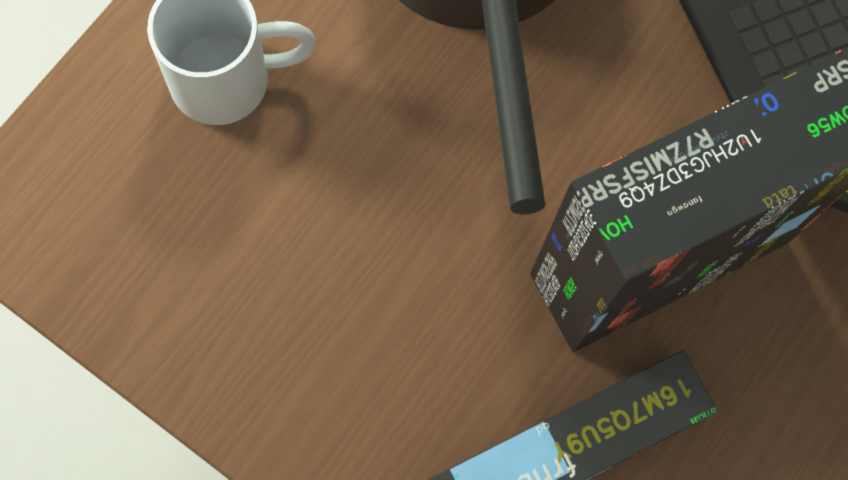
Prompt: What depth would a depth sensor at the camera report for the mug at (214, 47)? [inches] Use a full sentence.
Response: In camera coordinates, the mug at (214, 47) has a depth of 38.7 inches.

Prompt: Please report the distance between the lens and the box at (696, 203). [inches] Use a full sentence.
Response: The camera depth at the box at (696, 203) is 29.3 inches.

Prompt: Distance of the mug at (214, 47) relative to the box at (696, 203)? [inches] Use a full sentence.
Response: The Euclidean distance from the box at (696, 203) to the mug at (214, 47) measures 15.7 inches.

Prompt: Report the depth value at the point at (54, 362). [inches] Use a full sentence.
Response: In this image, the depth of the point at (54, 362) is roughly 65.1 inches.

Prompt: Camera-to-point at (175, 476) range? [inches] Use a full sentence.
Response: The point at (175, 476) appears at a camera distance of 63.9 inches.

